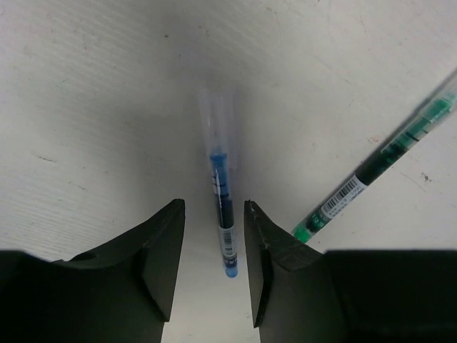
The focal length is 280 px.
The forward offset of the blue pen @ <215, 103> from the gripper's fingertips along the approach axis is 0.024 meters.
